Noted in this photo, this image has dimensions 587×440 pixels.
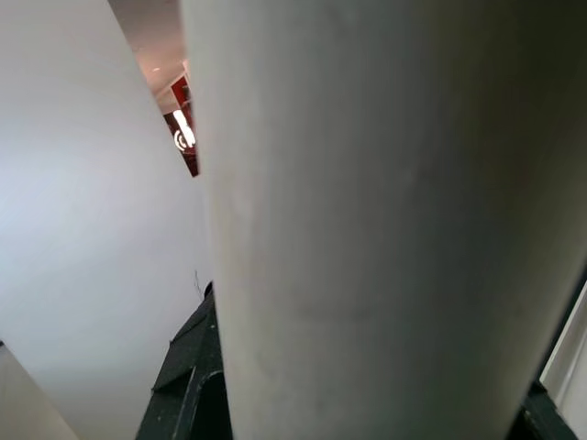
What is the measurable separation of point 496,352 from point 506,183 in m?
0.028

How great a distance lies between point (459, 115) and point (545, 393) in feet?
0.173

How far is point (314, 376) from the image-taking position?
0.060 m

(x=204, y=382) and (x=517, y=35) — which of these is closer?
(x=517, y=35)

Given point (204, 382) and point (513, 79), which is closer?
point (513, 79)

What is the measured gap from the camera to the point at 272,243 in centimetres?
5.6

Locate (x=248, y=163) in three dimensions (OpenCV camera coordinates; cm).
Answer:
(-0.7, -0.8, 5.5)

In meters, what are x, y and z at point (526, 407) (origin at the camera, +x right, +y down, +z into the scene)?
(0.039, 0.031, 0.061)

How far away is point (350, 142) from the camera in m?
0.048

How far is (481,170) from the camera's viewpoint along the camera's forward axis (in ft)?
0.151

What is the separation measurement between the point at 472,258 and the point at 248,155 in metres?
0.034

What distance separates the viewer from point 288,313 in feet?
0.190

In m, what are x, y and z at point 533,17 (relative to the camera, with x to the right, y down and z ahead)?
(0.028, -0.023, 0.043)

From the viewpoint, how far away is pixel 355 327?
5.6cm

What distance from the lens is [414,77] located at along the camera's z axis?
4.5 cm

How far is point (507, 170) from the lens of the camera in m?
0.046

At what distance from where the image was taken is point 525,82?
0.143 feet

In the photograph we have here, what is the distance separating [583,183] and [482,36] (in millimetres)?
23

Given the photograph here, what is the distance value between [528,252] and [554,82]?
0.022 metres
